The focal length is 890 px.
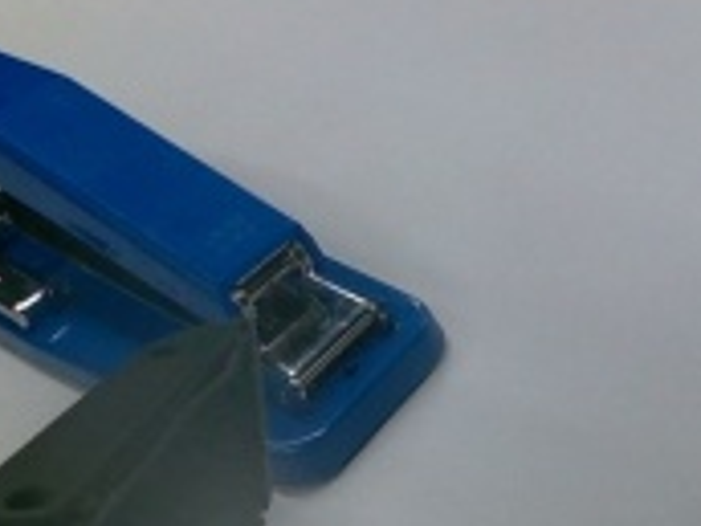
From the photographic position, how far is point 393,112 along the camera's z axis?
0.911 ft

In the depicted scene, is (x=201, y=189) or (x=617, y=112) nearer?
(x=201, y=189)

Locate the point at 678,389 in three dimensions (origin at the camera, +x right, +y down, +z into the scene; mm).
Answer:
(66, 25, 169)

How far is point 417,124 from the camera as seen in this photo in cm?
26.9

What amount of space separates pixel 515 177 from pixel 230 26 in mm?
158

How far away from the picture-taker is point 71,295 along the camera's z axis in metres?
0.22

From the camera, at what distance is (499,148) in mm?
250

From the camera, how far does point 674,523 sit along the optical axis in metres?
0.15

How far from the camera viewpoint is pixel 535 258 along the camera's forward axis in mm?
211

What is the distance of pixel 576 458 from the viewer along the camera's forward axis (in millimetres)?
165

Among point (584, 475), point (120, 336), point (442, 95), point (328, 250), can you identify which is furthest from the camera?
point (442, 95)

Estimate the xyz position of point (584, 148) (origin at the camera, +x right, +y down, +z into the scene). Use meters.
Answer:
(0.065, -0.032, 0.240)

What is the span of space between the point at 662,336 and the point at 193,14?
0.821ft

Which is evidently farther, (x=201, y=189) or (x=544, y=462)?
(x=201, y=189)

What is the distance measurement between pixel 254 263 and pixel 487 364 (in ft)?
0.17

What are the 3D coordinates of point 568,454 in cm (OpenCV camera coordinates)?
(4.2, 3.7, 16.6)

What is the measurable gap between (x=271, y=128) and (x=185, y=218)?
0.351 ft

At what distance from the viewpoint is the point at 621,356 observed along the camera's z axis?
0.592ft

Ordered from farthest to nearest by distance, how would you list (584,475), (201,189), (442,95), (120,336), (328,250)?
1. (442,95)
2. (328,250)
3. (120,336)
4. (201,189)
5. (584,475)

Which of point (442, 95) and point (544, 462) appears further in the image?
point (442, 95)

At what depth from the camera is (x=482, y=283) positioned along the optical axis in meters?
0.21

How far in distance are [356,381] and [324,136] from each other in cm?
11.4

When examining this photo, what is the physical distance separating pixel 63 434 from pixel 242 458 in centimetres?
2.0
